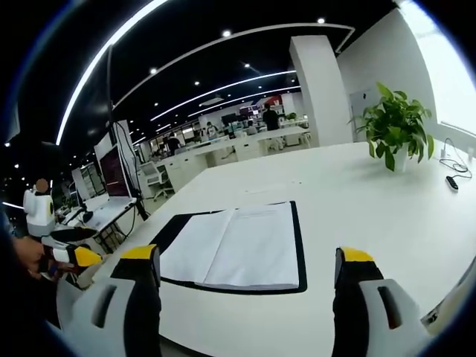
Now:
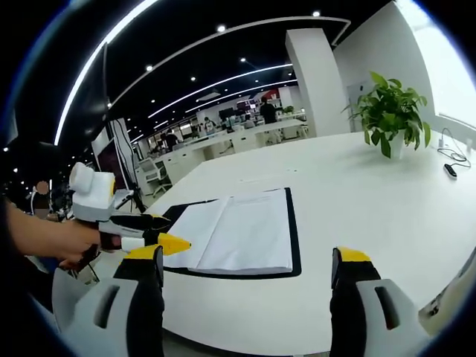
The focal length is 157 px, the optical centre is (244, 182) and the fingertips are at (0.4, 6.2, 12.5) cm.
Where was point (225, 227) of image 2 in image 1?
[231, 241]
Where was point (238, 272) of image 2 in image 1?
[245, 288]
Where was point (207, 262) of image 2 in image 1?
[214, 276]
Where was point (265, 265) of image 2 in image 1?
[273, 282]
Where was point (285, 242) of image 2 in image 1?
[291, 258]
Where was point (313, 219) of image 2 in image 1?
[318, 234]
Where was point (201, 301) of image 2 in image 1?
[208, 315]
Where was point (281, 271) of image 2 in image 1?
[288, 287]
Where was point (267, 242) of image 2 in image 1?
[273, 257]
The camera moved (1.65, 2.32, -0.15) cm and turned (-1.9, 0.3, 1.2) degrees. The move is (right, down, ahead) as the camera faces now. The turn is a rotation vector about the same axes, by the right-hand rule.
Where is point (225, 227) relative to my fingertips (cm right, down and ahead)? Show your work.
Match in image 1: (231, 241)
Lens distortion: small
With the camera's turn undone = (231, 241) rotated by (1.9, -0.3, -1.2) degrees = (232, 235)
Disparity in y = 235 - 227 = 8 px, too small to triangulate
Depth ≈ 38.2 cm
Right of the camera ≈ -4.7 cm
Down from the camera ≈ 11.2 cm
From the fingertips = (right, down, depth) - fingertips = (-4.7, 11.2, 38.2) - (0.4, 6.2, 12.5) = (-5.1, 5.0, 25.7) cm
If I closed now, would that point be between the fingertips? no
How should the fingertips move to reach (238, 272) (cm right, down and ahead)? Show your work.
Match in image 1: (245, 288)
Lens distortion: too large to triangulate
Depth ≈ 25.3 cm
Right of the camera ≈ -1.1 cm
Down from the camera ≈ 16.4 cm
From the fingertips = (right, down, depth) - fingertips = (-1.1, 16.4, 25.3) - (0.4, 6.2, 12.5) = (-1.5, 10.2, 12.8) cm
If I closed now, would that point be between the fingertips? no
